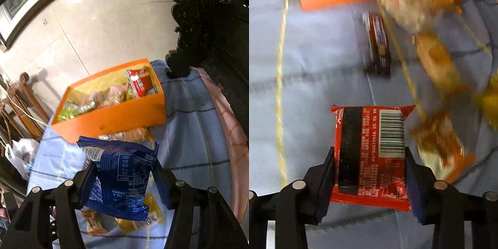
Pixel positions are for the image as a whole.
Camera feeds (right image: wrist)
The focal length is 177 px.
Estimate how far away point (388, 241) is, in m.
0.158
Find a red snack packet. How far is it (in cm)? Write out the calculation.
Pixel: (372, 151)
Edge pixels: (335, 158), (405, 158)
Apparent span = 405 - 335 = 70 px
True span ≈ 4.2 cm
Depth = focal length * true span / apparent span = 177 * 4.2 / 70 = 10.6 cm
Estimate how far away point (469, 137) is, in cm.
20.5
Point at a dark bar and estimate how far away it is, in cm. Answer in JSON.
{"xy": [379, 45], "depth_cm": 22.8}
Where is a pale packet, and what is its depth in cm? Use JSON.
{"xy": [409, 8], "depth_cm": 23.5}
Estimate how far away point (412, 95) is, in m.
0.219
